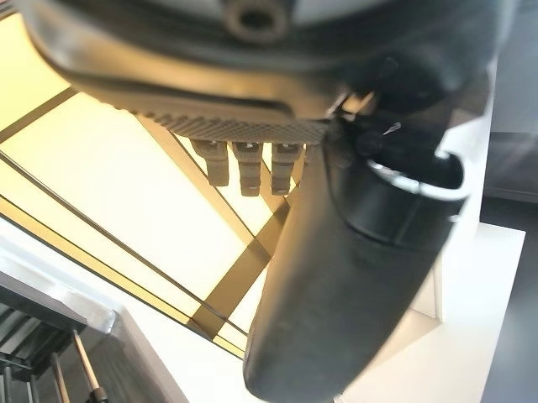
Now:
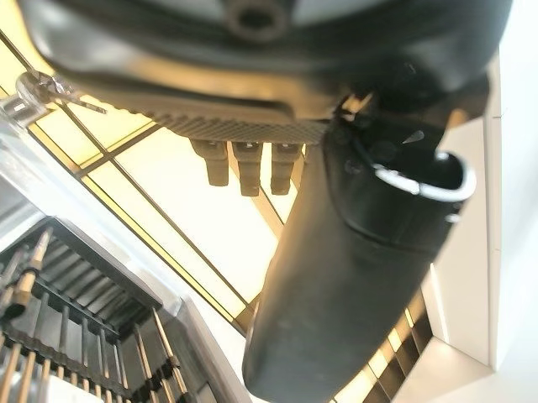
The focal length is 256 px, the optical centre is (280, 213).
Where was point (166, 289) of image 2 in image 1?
[91, 304]
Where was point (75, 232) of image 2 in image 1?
out of view
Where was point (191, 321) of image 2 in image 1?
[127, 336]
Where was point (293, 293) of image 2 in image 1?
on the gripper
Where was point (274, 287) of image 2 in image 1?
on the gripper
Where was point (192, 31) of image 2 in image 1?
on the gripper
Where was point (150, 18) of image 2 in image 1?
on the gripper
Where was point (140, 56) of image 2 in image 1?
on the gripper
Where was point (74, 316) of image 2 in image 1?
out of view
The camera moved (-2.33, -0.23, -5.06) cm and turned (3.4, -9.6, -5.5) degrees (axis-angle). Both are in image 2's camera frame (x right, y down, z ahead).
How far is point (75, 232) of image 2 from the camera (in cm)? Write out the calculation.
Same point in image 1: out of view, so can't triangulate
Depth by eye ≈ 37.9 cm
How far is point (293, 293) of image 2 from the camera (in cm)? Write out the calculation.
Same point in image 1: it moves with the camera, so can't triangulate
Depth by eye ≈ 6.4 cm
